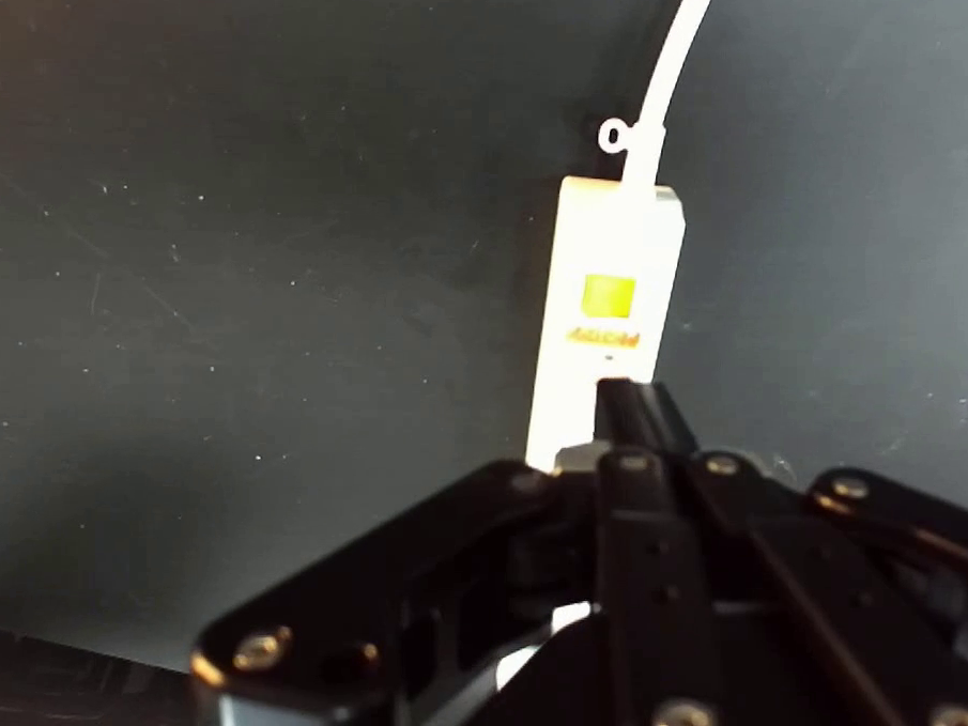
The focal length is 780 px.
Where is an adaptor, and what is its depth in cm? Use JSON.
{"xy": [569, 384], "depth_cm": 35.6}
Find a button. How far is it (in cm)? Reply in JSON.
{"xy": [610, 297], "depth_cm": 33.3}
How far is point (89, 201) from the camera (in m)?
0.368
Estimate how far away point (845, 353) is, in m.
0.375
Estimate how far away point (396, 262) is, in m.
0.370
